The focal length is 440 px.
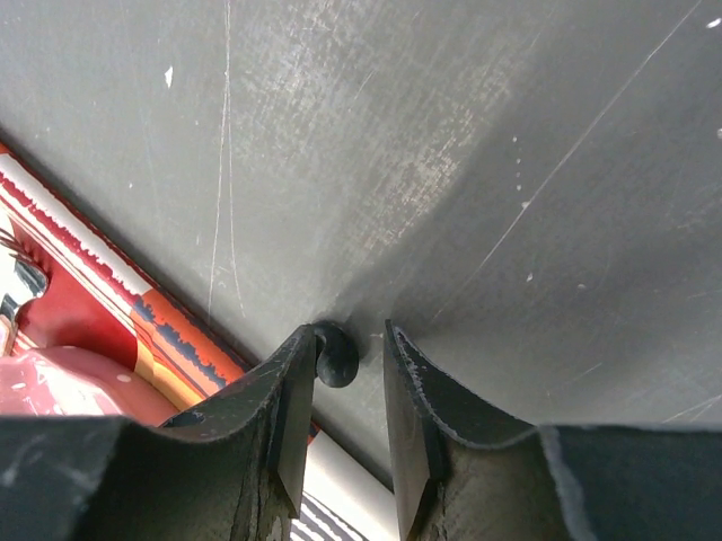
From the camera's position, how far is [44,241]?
7.82 inches

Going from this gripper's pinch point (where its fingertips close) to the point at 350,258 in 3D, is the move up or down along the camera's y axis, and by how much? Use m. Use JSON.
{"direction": "up", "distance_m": 0.025}

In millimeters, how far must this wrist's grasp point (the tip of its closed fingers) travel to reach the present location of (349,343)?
12

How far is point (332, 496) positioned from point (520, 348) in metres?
0.106

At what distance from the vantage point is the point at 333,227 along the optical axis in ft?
0.473

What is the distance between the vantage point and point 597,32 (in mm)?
94

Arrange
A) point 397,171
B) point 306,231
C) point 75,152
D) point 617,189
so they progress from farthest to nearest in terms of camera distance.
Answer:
point 75,152 > point 306,231 > point 397,171 > point 617,189

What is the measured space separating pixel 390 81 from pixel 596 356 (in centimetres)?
9.5

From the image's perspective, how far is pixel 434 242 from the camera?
131 millimetres

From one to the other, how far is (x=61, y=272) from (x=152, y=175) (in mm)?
98

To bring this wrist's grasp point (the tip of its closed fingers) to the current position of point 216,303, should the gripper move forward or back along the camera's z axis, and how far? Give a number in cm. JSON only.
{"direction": "forward", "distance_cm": 3.6}

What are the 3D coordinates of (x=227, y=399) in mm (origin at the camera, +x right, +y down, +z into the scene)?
(-26, 24, 85)

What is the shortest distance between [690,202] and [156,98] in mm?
164

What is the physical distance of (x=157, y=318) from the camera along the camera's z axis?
0.595 feet

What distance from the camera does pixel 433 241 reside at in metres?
0.131

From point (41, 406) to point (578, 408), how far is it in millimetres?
315

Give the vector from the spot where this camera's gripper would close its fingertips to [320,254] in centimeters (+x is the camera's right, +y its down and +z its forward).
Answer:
(-1.0, -2.7, 0.2)

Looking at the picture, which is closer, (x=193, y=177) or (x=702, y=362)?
(x=702, y=362)

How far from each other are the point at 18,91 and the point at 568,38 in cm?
21.1

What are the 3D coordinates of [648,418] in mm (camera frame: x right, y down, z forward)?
(82, 41, 125)

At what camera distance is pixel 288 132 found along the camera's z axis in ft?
0.450

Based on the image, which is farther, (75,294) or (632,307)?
(75,294)

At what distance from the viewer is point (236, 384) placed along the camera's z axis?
0.094 meters

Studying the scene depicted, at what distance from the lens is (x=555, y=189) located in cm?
11.1

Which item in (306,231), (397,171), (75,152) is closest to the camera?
(397,171)

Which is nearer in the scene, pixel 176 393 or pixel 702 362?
pixel 702 362

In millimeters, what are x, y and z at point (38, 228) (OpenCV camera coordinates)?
(-139, -20, 189)
